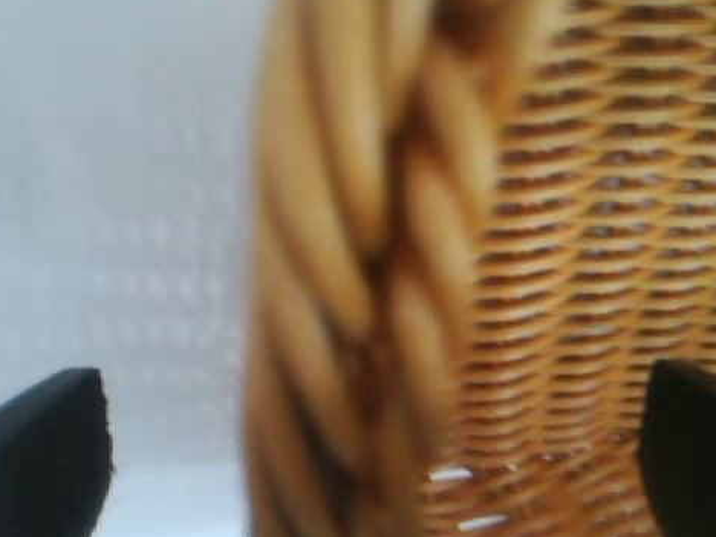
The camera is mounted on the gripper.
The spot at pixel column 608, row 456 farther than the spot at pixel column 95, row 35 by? 70 mm
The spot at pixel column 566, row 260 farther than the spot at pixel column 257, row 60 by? 22 mm
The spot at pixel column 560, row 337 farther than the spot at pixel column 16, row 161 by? 37 mm
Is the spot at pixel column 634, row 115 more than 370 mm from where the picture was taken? No
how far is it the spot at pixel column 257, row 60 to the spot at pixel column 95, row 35 28 mm
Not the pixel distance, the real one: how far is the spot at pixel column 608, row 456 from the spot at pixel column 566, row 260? 66 mm
